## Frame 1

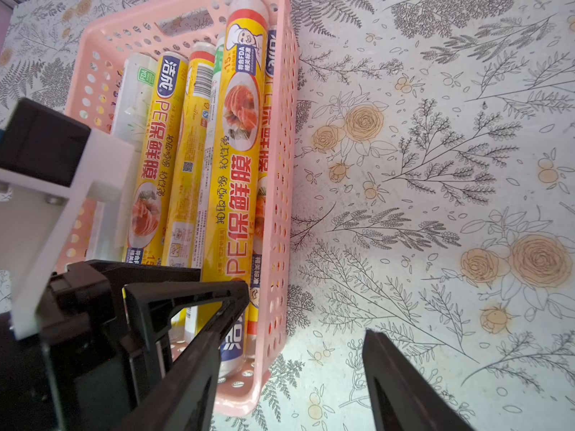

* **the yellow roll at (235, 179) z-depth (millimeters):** 204
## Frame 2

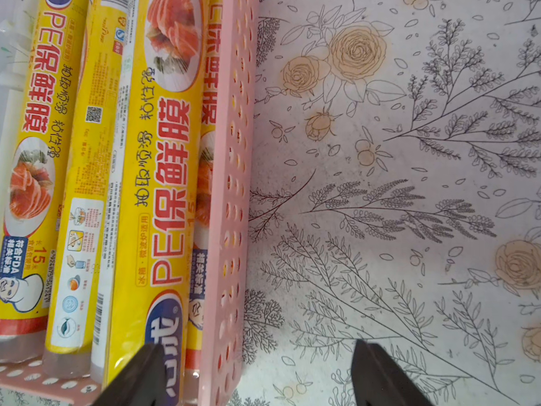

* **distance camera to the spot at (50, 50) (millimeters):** 229
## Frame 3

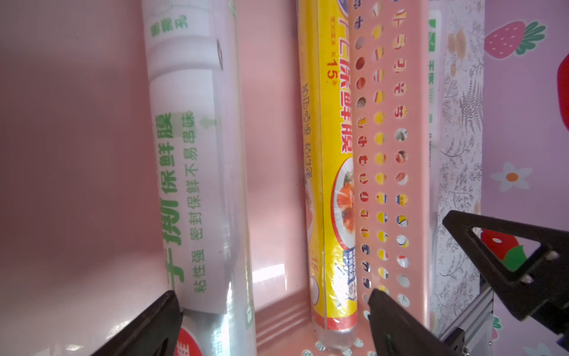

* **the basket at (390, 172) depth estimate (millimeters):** 152
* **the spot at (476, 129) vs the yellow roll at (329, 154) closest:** yellow roll at (329, 154)
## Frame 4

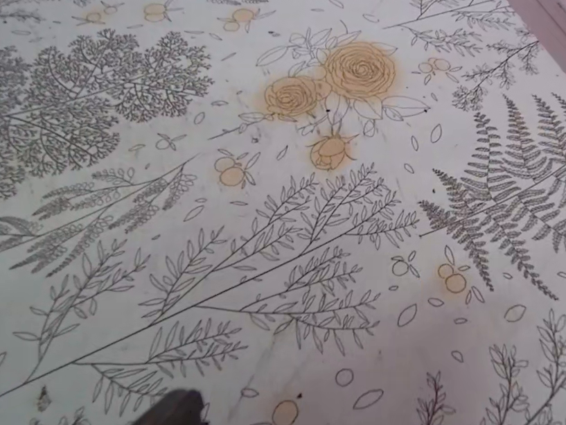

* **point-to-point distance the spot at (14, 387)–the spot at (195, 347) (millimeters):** 55
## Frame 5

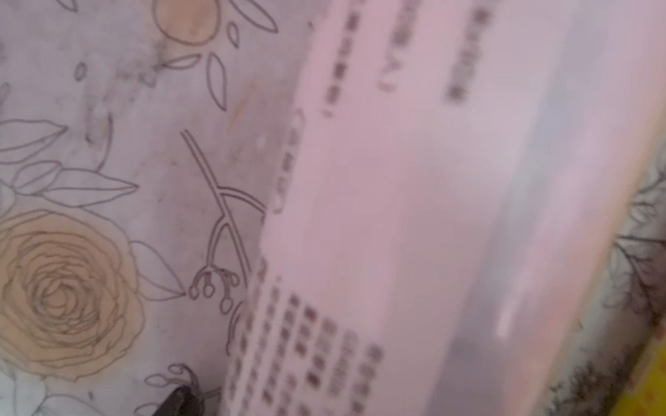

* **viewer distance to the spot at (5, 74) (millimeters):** 74
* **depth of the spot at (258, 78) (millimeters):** 79
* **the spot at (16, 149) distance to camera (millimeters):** 79
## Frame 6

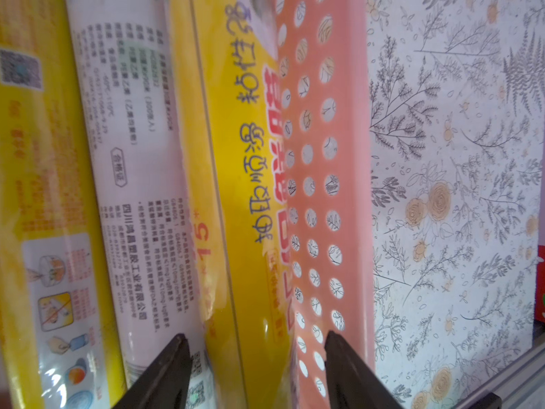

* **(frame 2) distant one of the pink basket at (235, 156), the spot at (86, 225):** spot at (86, 225)
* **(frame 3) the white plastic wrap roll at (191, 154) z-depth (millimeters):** 87
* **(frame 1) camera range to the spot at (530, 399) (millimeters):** 178
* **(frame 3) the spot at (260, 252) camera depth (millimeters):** 165
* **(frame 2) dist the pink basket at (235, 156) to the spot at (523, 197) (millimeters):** 173
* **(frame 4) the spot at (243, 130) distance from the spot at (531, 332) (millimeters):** 160
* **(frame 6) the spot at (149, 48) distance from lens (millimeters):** 84
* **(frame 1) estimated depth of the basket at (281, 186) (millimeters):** 213
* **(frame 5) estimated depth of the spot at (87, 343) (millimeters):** 93
